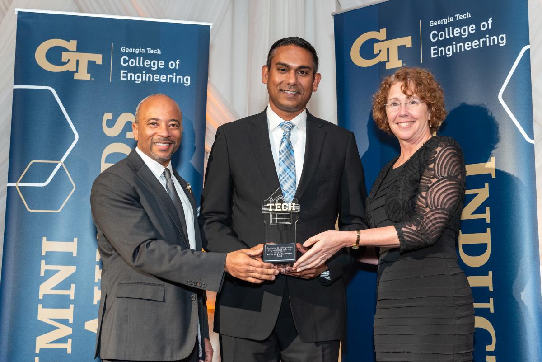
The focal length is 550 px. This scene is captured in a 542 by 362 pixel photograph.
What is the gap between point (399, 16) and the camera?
12.9 feet

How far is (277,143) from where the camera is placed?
9.73 ft

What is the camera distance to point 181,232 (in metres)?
2.75

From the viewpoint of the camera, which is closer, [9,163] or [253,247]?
[253,247]

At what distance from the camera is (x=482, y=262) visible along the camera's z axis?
3.43 m

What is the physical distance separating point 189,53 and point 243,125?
1382mm

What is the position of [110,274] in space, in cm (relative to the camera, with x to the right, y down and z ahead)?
(-78, 45, 265)

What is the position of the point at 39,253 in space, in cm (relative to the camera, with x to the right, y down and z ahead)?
(-161, 51, 381)

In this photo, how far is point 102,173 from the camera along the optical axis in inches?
108

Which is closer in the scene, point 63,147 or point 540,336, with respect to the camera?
point 540,336

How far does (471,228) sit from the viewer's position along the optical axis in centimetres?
349

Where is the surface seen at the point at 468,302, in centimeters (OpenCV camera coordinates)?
(88, 54, 245)

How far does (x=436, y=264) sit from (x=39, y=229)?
2725 mm

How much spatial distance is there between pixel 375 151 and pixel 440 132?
1.52ft

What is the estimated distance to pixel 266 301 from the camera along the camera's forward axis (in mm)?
2666

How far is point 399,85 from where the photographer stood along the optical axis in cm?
292

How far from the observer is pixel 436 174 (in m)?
2.54

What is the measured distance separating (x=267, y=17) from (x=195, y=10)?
0.66 m

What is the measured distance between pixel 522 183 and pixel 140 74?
272cm

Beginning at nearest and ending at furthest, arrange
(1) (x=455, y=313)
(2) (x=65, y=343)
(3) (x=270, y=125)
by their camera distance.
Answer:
(1) (x=455, y=313), (3) (x=270, y=125), (2) (x=65, y=343)

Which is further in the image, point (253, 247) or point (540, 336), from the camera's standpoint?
point (540, 336)

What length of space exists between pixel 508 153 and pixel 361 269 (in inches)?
49.2

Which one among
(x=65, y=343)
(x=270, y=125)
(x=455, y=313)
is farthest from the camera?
(x=65, y=343)
